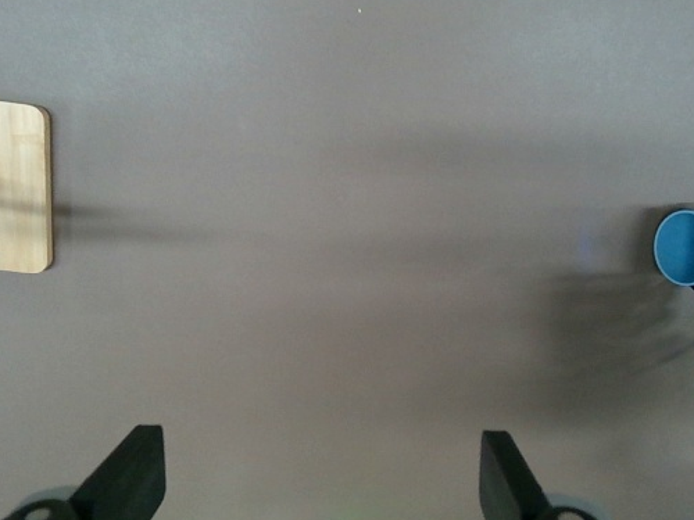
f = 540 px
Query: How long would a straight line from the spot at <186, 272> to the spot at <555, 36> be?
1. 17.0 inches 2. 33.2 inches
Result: 1
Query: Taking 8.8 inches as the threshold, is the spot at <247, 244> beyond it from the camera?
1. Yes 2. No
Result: 1
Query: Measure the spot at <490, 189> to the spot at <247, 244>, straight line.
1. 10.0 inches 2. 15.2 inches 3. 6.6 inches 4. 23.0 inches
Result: 1
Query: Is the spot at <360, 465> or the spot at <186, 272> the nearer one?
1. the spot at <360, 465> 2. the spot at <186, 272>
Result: 2
